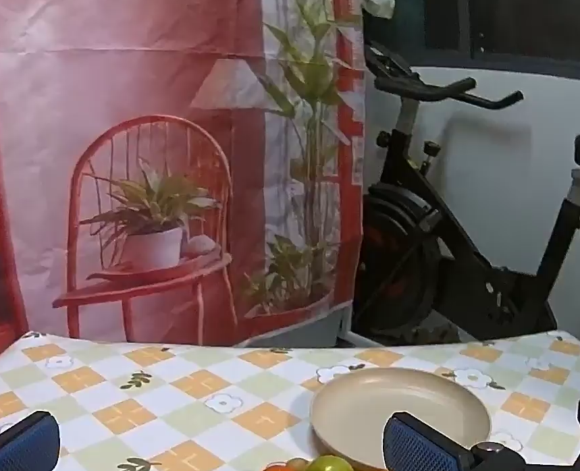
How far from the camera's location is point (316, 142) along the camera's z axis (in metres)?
1.385

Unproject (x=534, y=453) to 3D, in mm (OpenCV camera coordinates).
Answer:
(271, 220, 455)

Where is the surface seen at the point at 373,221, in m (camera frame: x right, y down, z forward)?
(0.276, -0.048, 1.643)

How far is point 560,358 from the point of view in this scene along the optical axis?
664mm

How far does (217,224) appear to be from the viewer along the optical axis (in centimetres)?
119.2

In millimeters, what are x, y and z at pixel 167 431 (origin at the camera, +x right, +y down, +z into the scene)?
(-126, 205, 486)

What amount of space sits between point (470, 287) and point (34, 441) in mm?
1478

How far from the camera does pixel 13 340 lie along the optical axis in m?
0.856

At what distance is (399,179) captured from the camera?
5.179 ft

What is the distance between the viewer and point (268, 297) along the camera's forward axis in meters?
1.363

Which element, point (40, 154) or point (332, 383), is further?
point (40, 154)

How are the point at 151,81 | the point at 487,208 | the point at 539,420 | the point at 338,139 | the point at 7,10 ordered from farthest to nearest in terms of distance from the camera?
the point at 487,208
the point at 338,139
the point at 151,81
the point at 7,10
the point at 539,420

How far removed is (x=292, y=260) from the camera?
1.400 meters

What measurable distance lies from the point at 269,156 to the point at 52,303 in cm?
64.4

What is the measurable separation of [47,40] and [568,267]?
5.123 feet

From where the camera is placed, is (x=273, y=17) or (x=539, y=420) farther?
(x=273, y=17)

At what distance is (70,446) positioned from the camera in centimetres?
44.5

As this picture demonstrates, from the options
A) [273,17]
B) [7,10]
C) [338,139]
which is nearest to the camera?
[7,10]

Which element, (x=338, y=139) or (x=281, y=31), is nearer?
(x=281, y=31)

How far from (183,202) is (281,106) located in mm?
373

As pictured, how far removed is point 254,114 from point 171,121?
237mm

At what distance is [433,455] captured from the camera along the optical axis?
0.356ft

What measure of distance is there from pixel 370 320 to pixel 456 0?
49.29 inches
